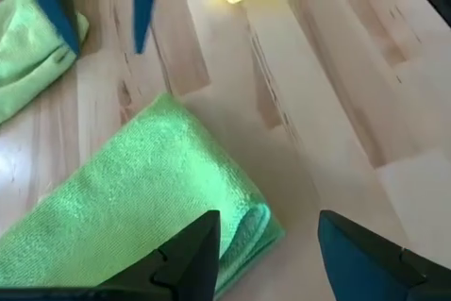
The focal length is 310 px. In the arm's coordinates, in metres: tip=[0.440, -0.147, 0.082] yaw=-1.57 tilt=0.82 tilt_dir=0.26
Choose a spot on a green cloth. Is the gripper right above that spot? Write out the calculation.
Green cloth: at (23, 57)
Spot straight below the gripper: (302, 262)
Offset right in the picture ~ -0.268 m
Offset up in the picture ~ 0.210 m
Picture right, in the arm's axes = (cos(yaw), sin(yaw)) = (cos(-1.57), sin(-1.57)) = (0.001, -1.000)
Picture up, in the arm's axes = (-sin(yaw), cos(yaw)) = (1.000, 0.001)
Move = offset right * picture right + offset up * picture up = -0.268 * (0.001, -1.000) + 0.210 * (1.000, 0.001) = (0.210, 0.268) m
Goal = tip + move = (0.440, -0.147) + (0.210, 0.268) = (0.650, 0.121) m
Length of the move = sqrt(0.210**2 + 0.268**2) = 0.340 m
Lined up (within 0.02 m)? 0.340 >= 0.02, so no
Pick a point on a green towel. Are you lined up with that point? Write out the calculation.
Green towel: at (161, 175)
Spot straight below the gripper: (302, 262)
Offset right in the picture ~ -0.094 m
Offset up in the picture ~ 0.061 m
Picture right, in the arm's axes = (cos(yaw), sin(yaw)) = (cos(-1.57), sin(-1.57)) = (0.001, -1.000)
Picture up, in the arm's axes = (-sin(yaw), cos(yaw)) = (1.000, 0.001)
Move = offset right * picture right + offset up * picture up = -0.094 * (0.001, -1.000) + 0.061 * (1.000, 0.001) = (0.061, 0.094) m
Goal = tip + move = (0.440, -0.147) + (0.061, 0.094) = (0.501, -0.053) m
Length of the move = sqrt(0.061**2 + 0.094**2) = 0.112 m
Lined up (within 0.02 m)? 0.112 >= 0.02, so no
